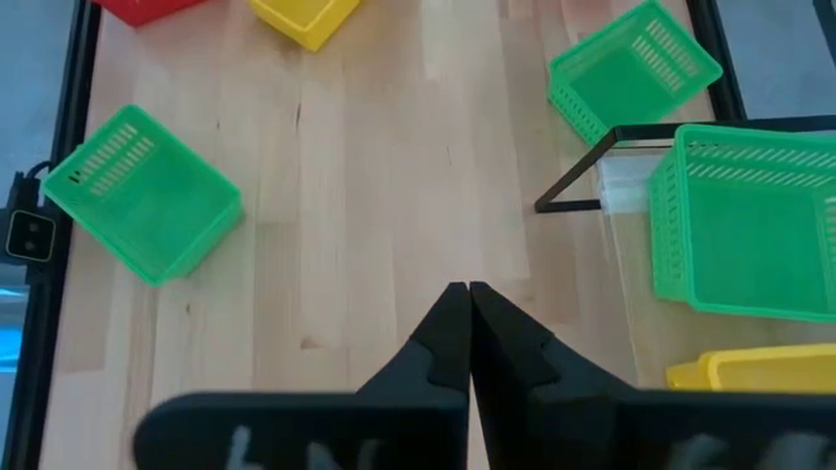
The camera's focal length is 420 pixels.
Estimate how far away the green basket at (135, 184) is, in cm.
40.5
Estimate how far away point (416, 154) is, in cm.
46.8
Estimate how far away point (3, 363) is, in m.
0.45
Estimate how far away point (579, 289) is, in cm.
44.1
